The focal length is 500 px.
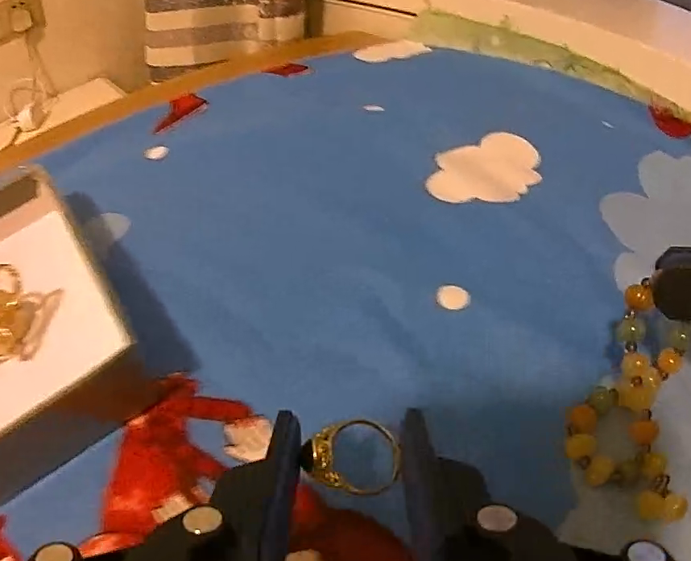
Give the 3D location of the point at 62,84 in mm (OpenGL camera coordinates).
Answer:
(-592, 419, -863)

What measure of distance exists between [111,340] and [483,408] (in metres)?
0.147

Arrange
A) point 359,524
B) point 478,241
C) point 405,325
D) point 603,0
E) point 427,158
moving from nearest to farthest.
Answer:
point 359,524
point 405,325
point 478,241
point 427,158
point 603,0

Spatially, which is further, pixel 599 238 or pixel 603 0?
pixel 603 0

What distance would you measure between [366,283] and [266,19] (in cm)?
49.7

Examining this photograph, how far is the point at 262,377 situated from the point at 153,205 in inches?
5.33

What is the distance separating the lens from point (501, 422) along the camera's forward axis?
0.158 metres

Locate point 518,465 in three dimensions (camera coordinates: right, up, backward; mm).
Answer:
(56, -59, -146)

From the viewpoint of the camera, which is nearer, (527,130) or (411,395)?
(411,395)

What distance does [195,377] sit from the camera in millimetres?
175

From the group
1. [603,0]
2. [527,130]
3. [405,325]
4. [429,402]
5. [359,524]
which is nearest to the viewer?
[359,524]

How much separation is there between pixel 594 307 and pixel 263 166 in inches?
7.60

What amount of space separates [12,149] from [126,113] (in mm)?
110

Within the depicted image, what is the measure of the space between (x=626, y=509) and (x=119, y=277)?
22.9cm

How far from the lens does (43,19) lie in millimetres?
760

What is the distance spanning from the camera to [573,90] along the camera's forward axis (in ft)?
1.173

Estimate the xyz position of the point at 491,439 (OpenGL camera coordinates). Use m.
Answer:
(0.048, -0.052, -0.153)

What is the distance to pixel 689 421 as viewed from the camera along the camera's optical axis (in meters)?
0.150

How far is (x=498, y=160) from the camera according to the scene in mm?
281

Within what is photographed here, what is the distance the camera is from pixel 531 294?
20.1 cm

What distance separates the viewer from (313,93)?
0.359 meters

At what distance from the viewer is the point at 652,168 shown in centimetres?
28.1

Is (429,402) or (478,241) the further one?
(478,241)
